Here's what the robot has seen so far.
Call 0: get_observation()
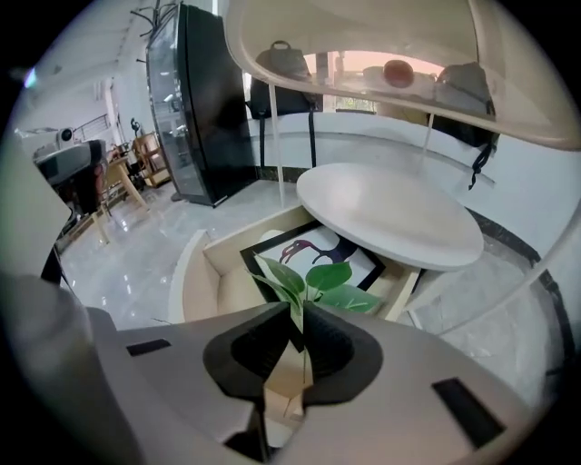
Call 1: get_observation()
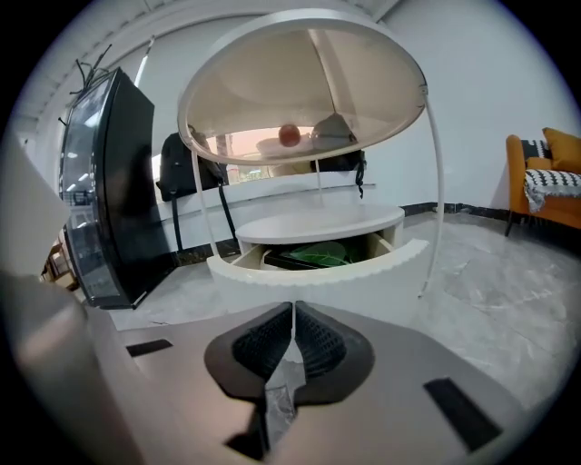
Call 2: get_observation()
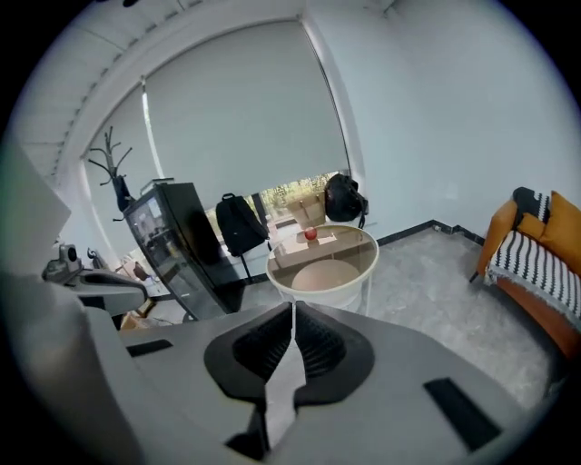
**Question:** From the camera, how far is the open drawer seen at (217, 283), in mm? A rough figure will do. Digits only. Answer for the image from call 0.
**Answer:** 220

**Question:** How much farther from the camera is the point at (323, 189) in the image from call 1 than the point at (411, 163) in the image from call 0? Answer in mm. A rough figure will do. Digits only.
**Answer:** 323

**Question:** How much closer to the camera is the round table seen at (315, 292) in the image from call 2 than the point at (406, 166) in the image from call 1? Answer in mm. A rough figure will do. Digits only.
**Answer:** 417

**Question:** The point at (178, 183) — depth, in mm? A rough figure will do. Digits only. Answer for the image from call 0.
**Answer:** 677

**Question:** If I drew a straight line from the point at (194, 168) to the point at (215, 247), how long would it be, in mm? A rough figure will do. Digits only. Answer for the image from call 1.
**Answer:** 211

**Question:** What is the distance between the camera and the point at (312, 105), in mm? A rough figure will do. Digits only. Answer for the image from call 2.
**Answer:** 922

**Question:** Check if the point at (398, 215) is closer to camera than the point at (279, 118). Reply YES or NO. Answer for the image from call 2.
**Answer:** NO

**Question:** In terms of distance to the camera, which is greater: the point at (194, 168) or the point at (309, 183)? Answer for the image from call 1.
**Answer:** point at (309, 183)

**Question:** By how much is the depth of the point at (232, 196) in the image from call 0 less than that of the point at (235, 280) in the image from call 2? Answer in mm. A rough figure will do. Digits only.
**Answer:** 422

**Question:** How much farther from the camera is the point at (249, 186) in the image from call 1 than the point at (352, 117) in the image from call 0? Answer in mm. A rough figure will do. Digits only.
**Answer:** 218

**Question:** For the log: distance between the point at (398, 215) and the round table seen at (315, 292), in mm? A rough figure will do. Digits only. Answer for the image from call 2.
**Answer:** 1242

